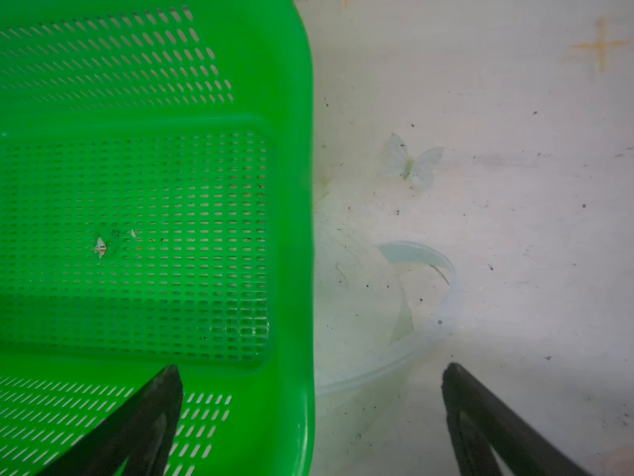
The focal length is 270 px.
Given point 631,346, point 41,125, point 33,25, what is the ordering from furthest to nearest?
1. point 41,125
2. point 631,346
3. point 33,25

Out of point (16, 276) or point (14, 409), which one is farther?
point (16, 276)

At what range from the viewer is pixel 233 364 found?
212 millimetres

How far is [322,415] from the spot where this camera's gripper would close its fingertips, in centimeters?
13.5

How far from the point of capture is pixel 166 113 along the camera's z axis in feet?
0.686

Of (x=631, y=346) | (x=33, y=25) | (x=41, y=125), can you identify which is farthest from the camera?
(x=41, y=125)

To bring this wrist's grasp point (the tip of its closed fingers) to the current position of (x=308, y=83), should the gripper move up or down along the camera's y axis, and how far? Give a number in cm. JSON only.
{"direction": "up", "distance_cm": 11.0}

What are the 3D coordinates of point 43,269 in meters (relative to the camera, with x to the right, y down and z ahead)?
(-0.239, 0.025, 0.231)

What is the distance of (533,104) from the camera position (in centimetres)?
18.8

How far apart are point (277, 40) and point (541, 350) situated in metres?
0.240

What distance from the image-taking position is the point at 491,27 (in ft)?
0.629

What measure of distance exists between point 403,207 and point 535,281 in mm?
101

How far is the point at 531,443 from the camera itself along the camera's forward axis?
6.4cm

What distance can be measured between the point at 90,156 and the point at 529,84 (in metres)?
0.351

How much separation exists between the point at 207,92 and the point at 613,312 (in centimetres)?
31.1

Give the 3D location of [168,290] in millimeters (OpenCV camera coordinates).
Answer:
(-121, 40, 217)

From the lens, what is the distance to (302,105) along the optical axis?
0.367ft

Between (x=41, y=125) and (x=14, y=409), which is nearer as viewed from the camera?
(x=14, y=409)

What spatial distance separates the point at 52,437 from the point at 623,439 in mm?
364

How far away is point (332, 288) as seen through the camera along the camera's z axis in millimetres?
205

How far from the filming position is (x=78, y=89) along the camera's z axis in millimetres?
190

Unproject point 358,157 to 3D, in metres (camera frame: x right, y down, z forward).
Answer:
(0.031, -0.058, 0.203)

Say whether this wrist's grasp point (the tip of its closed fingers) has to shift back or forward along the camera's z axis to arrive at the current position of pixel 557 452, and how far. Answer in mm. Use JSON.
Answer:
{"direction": "back", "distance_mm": 34}

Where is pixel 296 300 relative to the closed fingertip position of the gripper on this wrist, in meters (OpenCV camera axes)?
(-0.007, -0.024, 0.016)

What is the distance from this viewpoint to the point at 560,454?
6.1cm

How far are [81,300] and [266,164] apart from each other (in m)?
0.192

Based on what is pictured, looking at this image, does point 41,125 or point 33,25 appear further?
point 41,125
